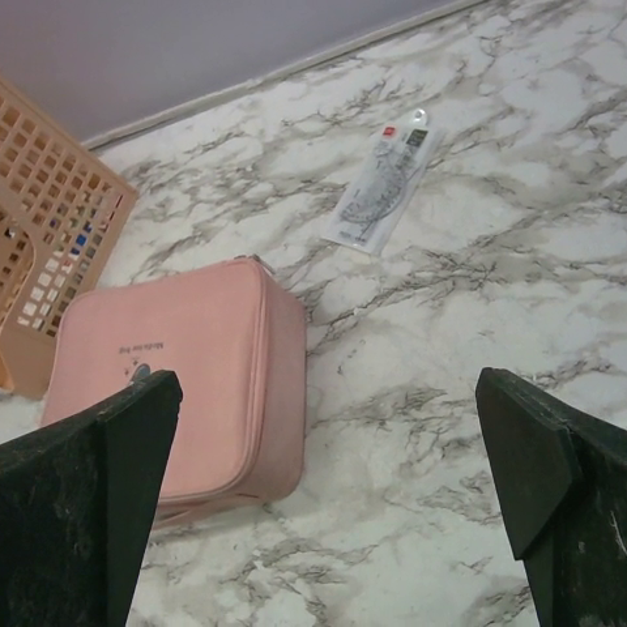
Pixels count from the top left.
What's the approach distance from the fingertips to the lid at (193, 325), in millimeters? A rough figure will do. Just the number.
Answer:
221
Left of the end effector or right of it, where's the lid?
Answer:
left
